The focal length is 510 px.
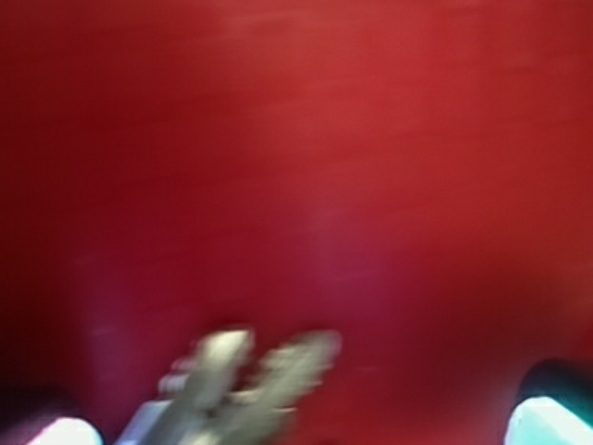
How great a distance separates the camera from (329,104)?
7.0cm

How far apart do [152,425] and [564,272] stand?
0.077 meters

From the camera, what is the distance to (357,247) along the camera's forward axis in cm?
7.8

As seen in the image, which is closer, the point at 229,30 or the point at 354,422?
the point at 229,30

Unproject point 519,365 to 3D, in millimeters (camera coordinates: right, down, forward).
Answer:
(43, 28, 97)

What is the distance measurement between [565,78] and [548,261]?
0.106 feet

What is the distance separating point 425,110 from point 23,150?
54 mm

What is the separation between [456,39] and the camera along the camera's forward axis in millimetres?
72

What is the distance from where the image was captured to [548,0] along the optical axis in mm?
74

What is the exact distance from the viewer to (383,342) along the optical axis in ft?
0.280

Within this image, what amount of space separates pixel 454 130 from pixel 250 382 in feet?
0.164

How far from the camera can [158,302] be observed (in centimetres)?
7.0

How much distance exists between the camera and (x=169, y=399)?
7.6cm

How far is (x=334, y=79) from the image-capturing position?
69 mm

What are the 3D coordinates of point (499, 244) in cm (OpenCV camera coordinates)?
(3.4, 0.4, 8.6)

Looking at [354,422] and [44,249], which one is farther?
[354,422]

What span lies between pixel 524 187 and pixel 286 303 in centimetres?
4.4

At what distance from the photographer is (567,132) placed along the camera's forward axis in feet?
0.274

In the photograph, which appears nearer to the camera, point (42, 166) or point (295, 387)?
point (42, 166)

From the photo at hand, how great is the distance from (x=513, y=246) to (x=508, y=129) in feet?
0.068

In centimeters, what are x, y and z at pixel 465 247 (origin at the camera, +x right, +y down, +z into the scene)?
(2.8, 0.4, 8.4)
